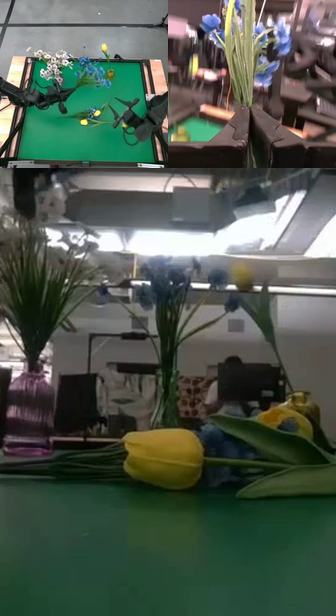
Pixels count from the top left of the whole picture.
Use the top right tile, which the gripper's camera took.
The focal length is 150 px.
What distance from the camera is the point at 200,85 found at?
3351mm

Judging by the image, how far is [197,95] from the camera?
3.268 metres

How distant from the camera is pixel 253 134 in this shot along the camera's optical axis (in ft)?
0.290

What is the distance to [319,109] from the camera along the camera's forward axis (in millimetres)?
945

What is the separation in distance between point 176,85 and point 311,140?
3407mm

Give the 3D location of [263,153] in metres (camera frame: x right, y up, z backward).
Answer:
(0.005, -0.033, -0.073)

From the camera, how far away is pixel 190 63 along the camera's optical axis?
2214mm

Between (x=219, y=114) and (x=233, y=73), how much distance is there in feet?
2.336

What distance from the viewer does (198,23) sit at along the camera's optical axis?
3.162 meters

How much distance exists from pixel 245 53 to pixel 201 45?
134.54 inches

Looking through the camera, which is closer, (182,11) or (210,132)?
(210,132)

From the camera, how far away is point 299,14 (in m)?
3.032

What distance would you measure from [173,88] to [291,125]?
3.296 metres

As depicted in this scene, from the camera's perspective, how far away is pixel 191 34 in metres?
3.174

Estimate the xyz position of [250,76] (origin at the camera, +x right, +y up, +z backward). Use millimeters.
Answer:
(-2, 5, -114)

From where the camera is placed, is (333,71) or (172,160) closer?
(172,160)

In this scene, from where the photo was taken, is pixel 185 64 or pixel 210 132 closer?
pixel 210 132
